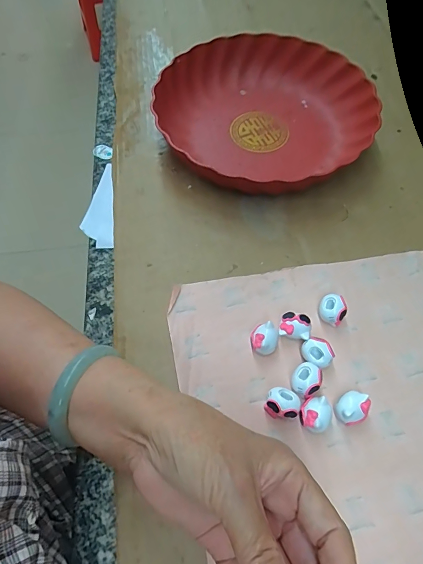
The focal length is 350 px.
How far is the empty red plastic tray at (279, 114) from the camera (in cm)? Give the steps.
Edge pixels: (151, 109), (381, 109)
Physical span ≈ 26.6 cm
Span in pixels = 381 − 151 = 230 px
Distance from the camera = focal length × physical span / span in pixels = 350 × 26.6 / 230 = 40.5 cm
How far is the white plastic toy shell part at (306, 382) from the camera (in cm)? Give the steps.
Edge pixels: (306, 362), (306, 399)
Physical span ≈ 2.9 cm
Span in pixels = 399 − 362 = 37 px
Distance from the camera = focal length × physical span / span in pixels = 350 × 2.9 / 37 = 27.4 cm
